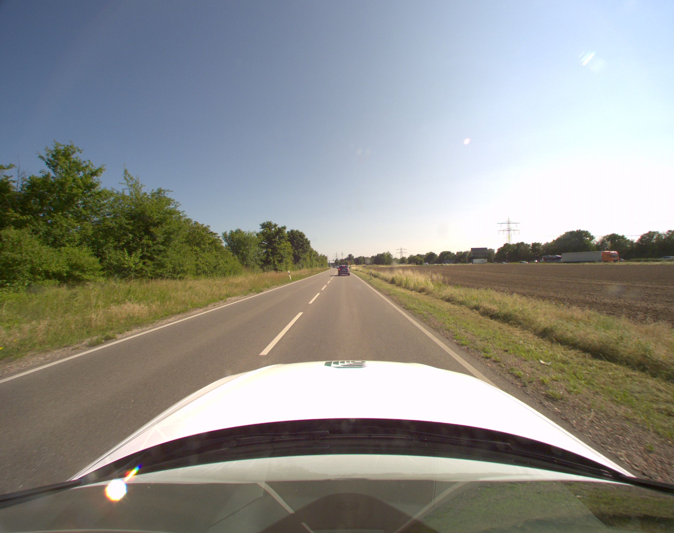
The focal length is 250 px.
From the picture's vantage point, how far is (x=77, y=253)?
9429 millimetres

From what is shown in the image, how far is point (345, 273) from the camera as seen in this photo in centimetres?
3823

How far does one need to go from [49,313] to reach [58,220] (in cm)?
461

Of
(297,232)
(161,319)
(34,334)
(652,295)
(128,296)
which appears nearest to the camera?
(34,334)

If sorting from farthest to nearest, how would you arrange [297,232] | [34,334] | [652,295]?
[297,232] → [652,295] → [34,334]

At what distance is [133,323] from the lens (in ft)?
22.7

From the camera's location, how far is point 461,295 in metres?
10.3

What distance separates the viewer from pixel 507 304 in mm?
7517

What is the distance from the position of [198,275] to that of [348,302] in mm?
11688

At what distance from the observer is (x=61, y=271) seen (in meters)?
8.91

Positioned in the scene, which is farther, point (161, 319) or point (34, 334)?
point (161, 319)

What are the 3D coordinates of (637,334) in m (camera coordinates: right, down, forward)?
(5.72, 1.33, 4.88)

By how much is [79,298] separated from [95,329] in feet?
10.8

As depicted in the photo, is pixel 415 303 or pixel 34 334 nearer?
pixel 34 334

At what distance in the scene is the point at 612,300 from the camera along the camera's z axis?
11897 mm

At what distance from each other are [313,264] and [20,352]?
72462 millimetres

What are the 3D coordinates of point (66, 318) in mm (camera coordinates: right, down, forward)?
(-6750, 1299, 6184)

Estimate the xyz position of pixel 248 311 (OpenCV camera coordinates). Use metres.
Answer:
(-3.15, 1.56, 8.56)

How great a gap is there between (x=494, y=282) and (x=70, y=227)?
3246 cm

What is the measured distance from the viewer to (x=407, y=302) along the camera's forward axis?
10.2 metres

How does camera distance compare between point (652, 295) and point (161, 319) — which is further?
point (652, 295)

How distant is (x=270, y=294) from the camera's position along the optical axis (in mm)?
13836

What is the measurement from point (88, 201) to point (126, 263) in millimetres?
3003
